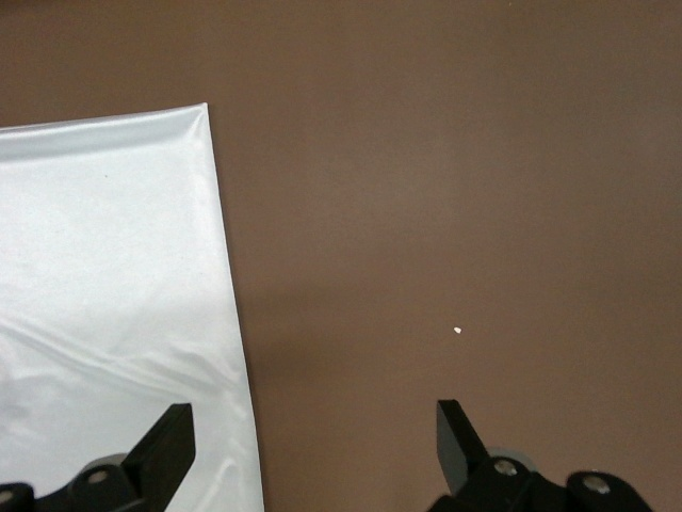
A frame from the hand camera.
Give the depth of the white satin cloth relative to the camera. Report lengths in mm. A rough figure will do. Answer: 562
